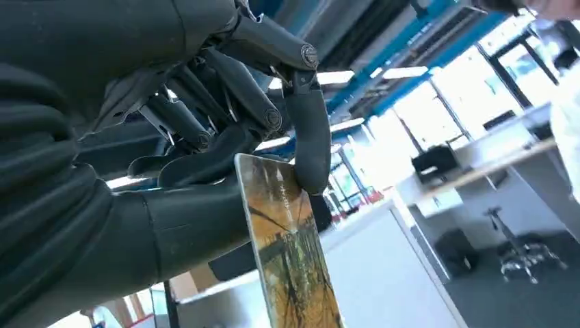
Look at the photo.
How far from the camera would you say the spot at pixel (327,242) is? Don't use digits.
Forty-one centimetres.
